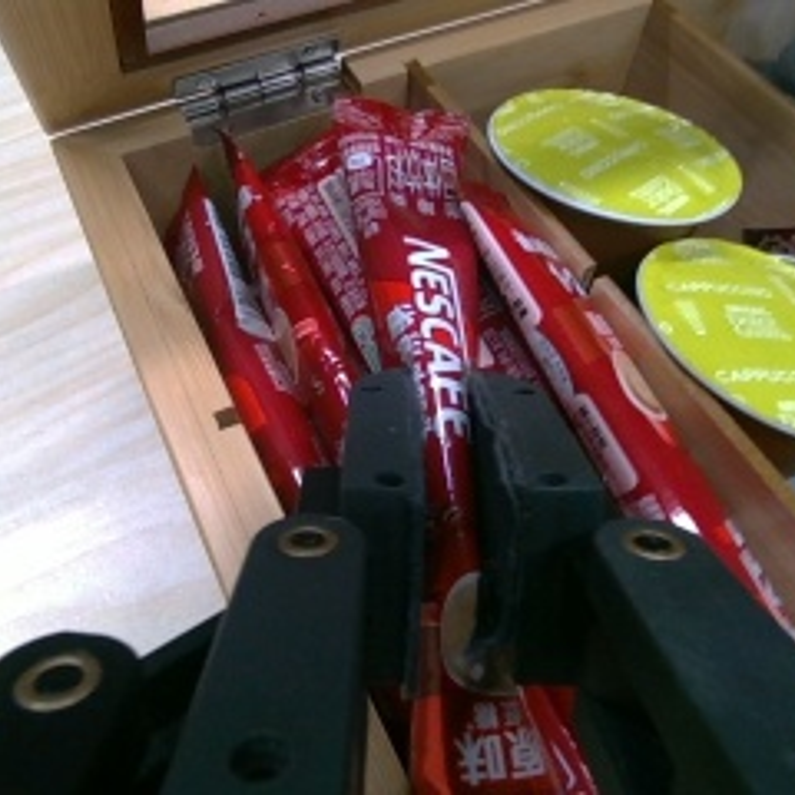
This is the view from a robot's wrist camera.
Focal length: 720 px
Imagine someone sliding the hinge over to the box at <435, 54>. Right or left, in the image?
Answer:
right
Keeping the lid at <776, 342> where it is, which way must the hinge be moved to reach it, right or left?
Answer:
right
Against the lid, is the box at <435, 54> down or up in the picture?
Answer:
up
